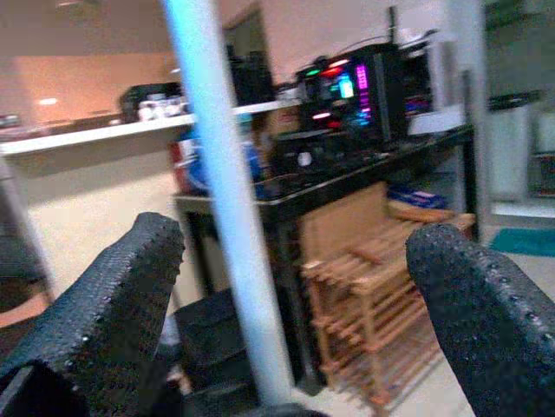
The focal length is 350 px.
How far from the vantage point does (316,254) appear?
1182 millimetres

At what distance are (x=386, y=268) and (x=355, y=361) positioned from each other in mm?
460

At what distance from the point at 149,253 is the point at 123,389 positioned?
0.028 meters

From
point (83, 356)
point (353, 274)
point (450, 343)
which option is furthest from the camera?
point (353, 274)

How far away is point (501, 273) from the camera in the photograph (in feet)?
0.229

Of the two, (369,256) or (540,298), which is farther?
(369,256)

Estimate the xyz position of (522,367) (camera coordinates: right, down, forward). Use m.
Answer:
(0.043, 0.029, 0.060)

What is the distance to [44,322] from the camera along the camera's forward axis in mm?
59

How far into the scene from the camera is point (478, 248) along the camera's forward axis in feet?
0.255

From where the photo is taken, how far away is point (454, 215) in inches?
48.13

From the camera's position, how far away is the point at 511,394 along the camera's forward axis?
0.063 m

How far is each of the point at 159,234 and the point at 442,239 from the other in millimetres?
72

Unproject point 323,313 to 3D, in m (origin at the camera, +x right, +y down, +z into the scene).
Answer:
(0.153, 0.367, 1.150)

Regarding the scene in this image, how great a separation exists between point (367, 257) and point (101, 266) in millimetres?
1000

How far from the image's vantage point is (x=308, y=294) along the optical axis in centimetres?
114.1

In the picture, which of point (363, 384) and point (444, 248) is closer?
point (444, 248)

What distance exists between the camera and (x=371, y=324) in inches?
37.10
